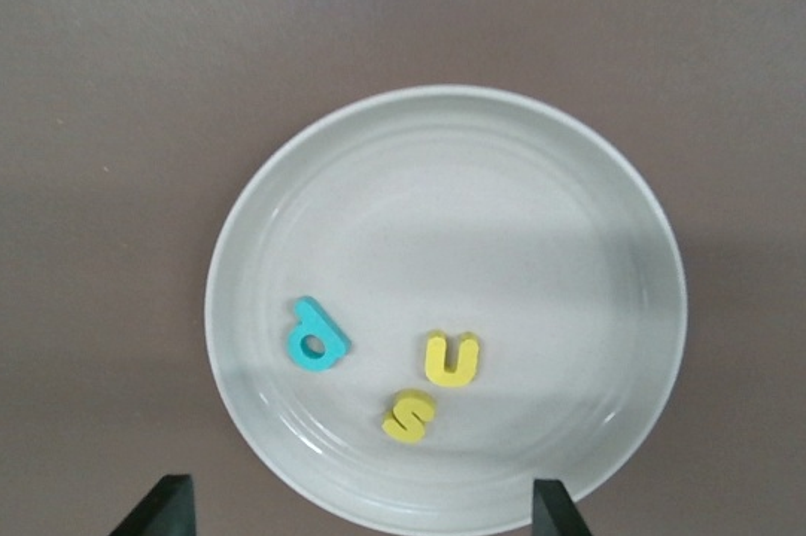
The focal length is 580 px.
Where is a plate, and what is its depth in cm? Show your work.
Pixel: (453, 212)
Edge pixels: (206, 311), (686, 311)
Apparent size = 686 - 206 = 480 px
Physical size ≈ 19.6 cm
Depth = focal length · physical size / apparent size = 580 · 19.6 / 480 = 23.7 cm
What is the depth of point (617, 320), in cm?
25.0
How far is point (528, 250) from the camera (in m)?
0.25
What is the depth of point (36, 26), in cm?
23.3
